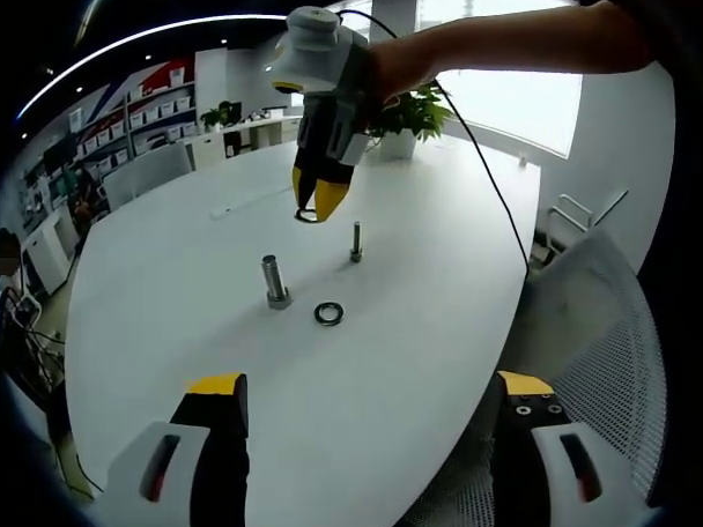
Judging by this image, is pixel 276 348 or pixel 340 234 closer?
pixel 276 348

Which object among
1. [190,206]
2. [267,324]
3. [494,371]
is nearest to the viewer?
[494,371]

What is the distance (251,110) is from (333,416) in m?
5.99

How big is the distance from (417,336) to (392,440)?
121 mm

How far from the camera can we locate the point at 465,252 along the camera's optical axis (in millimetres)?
391

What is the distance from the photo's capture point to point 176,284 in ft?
1.03

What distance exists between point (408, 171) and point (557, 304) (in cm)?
63.5

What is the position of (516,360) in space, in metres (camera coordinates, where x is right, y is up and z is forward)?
(0.198, -0.116, 0.229)

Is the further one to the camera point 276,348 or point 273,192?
point 273,192

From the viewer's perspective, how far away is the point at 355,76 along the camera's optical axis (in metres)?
0.16

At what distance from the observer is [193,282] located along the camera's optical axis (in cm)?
32.0

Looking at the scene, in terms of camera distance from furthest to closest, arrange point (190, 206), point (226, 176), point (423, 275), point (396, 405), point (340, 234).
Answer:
point (226, 176)
point (190, 206)
point (340, 234)
point (423, 275)
point (396, 405)

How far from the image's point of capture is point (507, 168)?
1.03 metres

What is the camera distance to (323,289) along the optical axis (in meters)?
0.32

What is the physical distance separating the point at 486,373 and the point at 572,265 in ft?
0.68

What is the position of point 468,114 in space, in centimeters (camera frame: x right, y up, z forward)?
(124.0, 162.4, 206.2)

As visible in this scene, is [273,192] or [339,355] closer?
[339,355]

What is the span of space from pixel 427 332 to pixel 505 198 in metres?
0.61

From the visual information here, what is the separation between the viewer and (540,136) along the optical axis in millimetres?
1598

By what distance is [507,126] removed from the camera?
181.7 centimetres

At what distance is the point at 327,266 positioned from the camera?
35.4 cm

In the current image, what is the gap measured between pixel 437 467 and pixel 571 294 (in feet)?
0.84

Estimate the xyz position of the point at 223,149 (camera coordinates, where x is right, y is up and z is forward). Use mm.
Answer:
(-1613, 1432, 2527)
